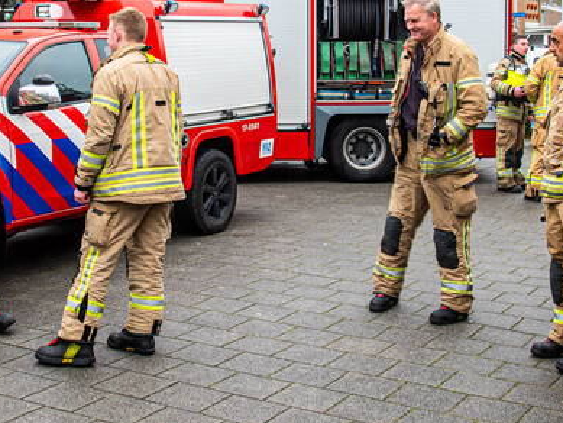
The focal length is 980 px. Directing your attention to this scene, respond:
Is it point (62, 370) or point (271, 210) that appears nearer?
point (62, 370)

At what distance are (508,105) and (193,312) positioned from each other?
6.52m

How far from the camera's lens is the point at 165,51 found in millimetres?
8397

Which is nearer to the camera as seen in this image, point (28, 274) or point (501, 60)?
point (28, 274)

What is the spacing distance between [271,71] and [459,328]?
469 cm

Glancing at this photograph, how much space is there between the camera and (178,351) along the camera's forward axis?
5586mm

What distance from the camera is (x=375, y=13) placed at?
12.5 metres

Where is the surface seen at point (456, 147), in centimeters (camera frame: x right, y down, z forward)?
(105, -39, 598)

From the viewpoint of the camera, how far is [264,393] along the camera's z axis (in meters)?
4.94

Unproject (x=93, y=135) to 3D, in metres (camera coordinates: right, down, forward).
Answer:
(-0.97, -0.39, 5.02)

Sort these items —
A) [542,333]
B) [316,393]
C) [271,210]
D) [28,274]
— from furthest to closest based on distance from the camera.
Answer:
[271,210] → [28,274] → [542,333] → [316,393]

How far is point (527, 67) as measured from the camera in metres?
12.0

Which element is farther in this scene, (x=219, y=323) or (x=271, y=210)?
(x=271, y=210)

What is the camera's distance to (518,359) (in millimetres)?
5530

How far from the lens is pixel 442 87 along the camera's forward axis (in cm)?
596

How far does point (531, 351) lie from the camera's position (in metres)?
5.60

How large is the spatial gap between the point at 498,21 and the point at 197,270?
264 inches

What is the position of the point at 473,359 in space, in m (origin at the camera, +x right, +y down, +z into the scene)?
(1.04, 0.79, 5.52)

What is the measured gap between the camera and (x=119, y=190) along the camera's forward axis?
511 centimetres

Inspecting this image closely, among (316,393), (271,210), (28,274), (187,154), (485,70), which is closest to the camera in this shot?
(316,393)

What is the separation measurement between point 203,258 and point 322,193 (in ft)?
13.3

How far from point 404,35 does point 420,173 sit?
22.0 ft

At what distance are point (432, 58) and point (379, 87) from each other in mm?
6503
